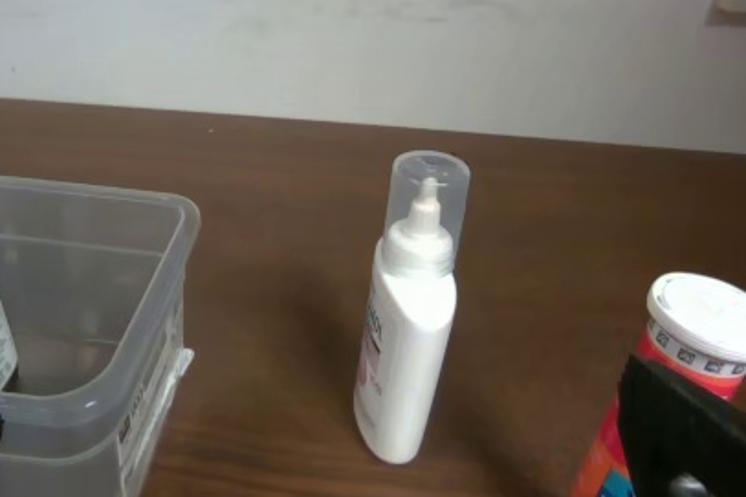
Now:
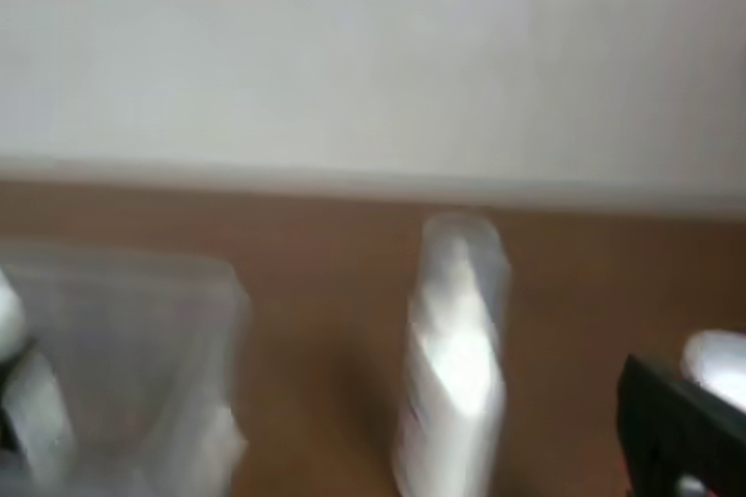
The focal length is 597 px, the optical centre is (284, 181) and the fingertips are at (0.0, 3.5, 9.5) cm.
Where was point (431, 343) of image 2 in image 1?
[390, 270]
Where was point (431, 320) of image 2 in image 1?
[393, 249]
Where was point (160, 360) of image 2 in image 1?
[114, 291]
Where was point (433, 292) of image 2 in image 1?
[397, 224]
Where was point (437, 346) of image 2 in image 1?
[396, 271]
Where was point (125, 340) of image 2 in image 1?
[78, 268]
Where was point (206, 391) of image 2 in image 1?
[161, 322]
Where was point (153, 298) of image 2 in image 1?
[105, 224]
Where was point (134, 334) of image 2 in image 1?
[87, 263]
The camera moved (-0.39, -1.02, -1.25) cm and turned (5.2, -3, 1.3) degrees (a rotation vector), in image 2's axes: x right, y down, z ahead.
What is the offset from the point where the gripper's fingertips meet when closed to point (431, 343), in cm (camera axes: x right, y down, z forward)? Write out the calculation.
In image 1: (390, 270)
Lens distortion: small
Without the rotation = (390, 270) rotated by (-5.2, 3, -1.3) degrees = (427, 325)
Parallax in y = 325 − 343 = -18 px
Pixels from centre = 325 − 181 = 144 px
Depth = (focal length × move down − pixels from centre × move ahead) ÷ parallax = (597 × (-1.02) − 144 × (-1.25)) ÷ (-18) = (-608.94 − (-180)) ÷ (-18) = -428.94 ÷ (-18) = 23.8 cm
Right of the camera = (x − centre x) × depth ÷ focal length = (431 − 284) × 23.8 ÷ 597 = 5.9 cm
Down from the camera = (y − centre y) × depth ÷ focal length = (343 − 181) × 23.8 ÷ 597 = 6.5 cm
Offset = (right, down, depth) − fingertips = (5.9, 6.5, 23.8) − (0.0, 3.5, 9.5) = (5.9, 3.0, 14.3) cm
Between the fingers? no
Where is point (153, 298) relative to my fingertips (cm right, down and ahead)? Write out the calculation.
In image 1: (105, 224)
Lens distortion: small
Without the rotation = (105, 224) rotated by (-5.2, 3, -1.3) degrees = (138, 282)
Parallax in y = 282 − 298 = -16 px
Pixels from centre = 282 − 181 = 101 px
Depth = (focal length × move down − pixels from centre × move ahead) ÷ parallax = (597 × (-1.02) − 101 × (-1.25)) ÷ (-16) = (-608.94 − (-126.25)) ÷ (-16) = -482.69 ÷ (-16) = 30.2 cm
Right of the camera = (x − centre x) × depth ÷ focal length = (153 − 284) × 30.2 ÷ 597 = -6.6 cm
Down from the camera = (y − centre y) × depth ÷ focal length = (298 − 181) × 30.2 ÷ 597 = 5.9 cm
Offset = (right, down, depth) − fingertips = (-6.6, 5.9, 30.2) − (0.0, 3.5, 9.5) = (-6.6, 2.4, 20.7) cm
Between the fingers? no
